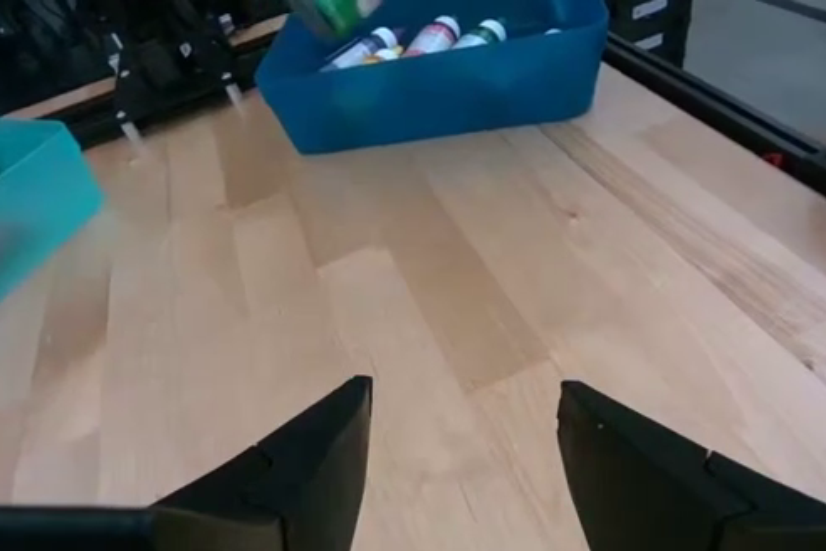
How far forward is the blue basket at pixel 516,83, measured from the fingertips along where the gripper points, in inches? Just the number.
12.8

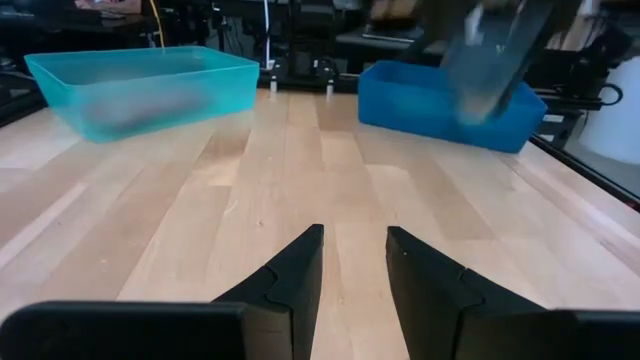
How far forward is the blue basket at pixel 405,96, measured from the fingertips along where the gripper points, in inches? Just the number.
14.8

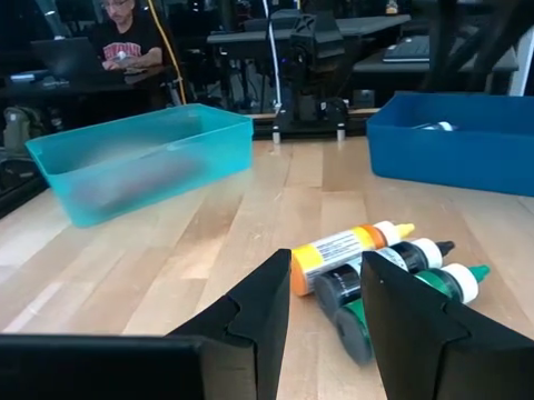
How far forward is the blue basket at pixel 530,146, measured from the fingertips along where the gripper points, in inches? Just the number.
10.3

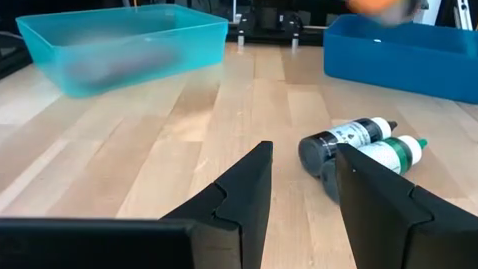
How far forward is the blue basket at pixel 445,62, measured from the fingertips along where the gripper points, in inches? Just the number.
13.2

